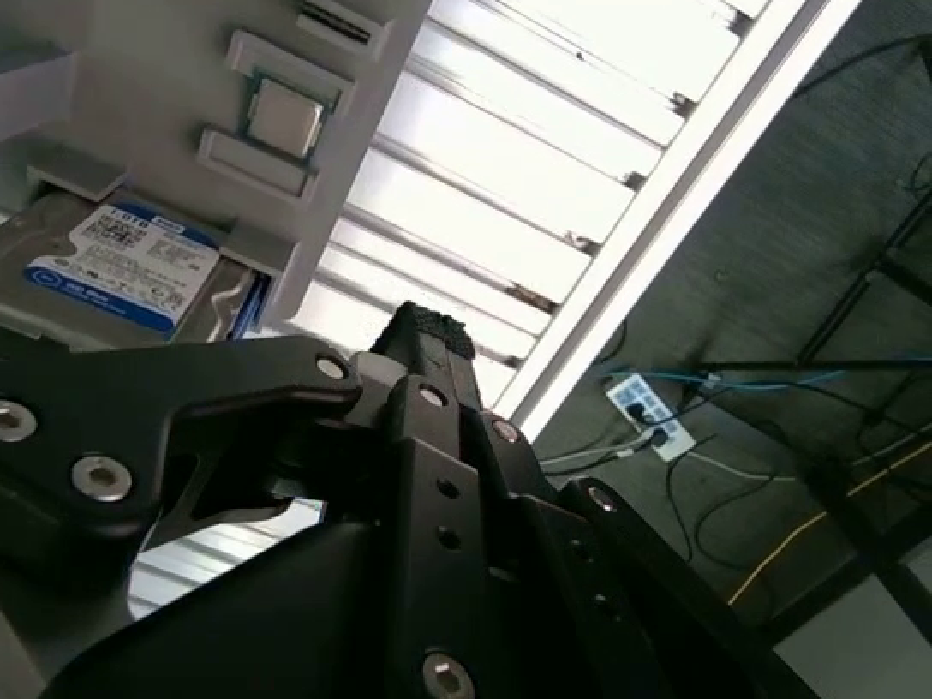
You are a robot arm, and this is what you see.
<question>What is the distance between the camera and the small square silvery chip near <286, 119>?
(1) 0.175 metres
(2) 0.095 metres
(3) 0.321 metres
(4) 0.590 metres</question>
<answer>3</answer>
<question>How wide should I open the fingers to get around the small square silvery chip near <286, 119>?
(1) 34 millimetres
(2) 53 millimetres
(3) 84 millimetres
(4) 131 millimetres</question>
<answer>1</answer>
